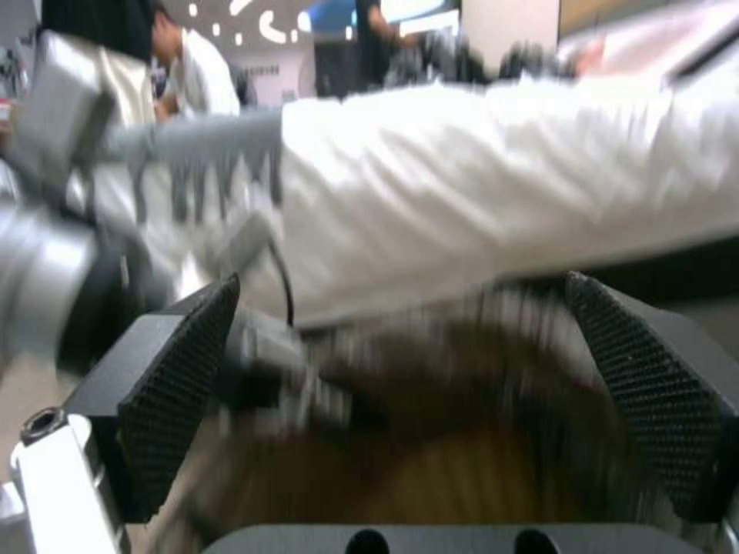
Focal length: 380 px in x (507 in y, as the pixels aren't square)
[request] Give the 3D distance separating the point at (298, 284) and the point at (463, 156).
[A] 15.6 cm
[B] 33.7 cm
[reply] B
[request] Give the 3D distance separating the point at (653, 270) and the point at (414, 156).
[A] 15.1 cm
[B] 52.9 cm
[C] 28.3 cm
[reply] B
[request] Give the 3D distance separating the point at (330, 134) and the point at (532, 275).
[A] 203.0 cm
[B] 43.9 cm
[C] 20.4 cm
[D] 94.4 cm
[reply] B
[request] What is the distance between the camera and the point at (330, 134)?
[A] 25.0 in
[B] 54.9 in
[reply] A
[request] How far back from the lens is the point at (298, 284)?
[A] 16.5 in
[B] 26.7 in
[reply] B
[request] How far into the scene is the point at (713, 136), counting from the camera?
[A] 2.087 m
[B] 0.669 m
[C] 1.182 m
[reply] B
